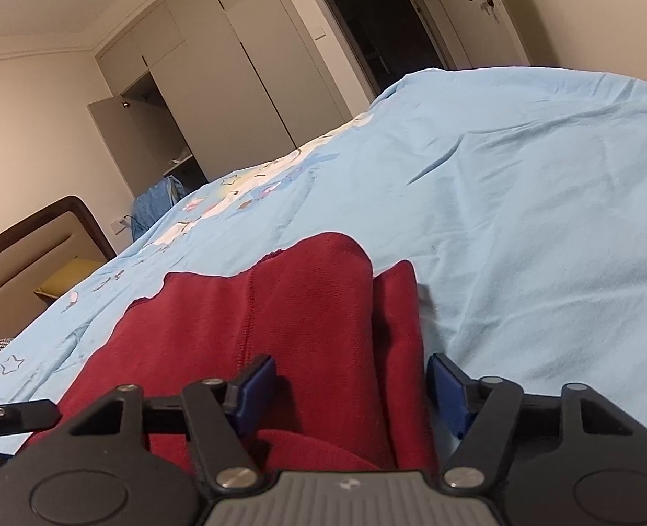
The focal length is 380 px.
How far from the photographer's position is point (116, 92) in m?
2.959

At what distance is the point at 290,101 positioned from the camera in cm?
279.3

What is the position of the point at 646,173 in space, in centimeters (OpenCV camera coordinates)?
(17.2, -5.0, 15.1)

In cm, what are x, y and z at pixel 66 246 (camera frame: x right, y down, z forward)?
(-155.9, -10.6, 197.6)

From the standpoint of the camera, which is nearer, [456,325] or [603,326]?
[603,326]

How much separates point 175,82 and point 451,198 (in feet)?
10.665

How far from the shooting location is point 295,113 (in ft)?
9.282

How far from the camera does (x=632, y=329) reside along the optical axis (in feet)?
0.323

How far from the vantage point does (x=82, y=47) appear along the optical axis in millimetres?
2665

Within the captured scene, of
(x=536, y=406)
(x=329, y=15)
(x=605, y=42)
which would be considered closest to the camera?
(x=536, y=406)

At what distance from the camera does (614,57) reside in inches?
50.63

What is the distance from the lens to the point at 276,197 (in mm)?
651

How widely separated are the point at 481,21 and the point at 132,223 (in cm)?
286.9

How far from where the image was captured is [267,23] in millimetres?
2544

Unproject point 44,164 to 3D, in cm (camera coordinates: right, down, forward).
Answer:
(-201.3, -70.5, 218.4)

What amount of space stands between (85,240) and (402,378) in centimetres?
252.8

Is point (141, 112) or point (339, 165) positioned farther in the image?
point (141, 112)

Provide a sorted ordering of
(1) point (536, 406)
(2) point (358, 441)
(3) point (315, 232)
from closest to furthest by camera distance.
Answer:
1. (1) point (536, 406)
2. (2) point (358, 441)
3. (3) point (315, 232)

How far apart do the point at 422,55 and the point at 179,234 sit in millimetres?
3877

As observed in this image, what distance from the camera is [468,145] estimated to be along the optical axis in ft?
1.077

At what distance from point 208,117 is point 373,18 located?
2324mm

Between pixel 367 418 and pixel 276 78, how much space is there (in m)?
3.026

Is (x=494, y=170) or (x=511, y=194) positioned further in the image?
(x=494, y=170)
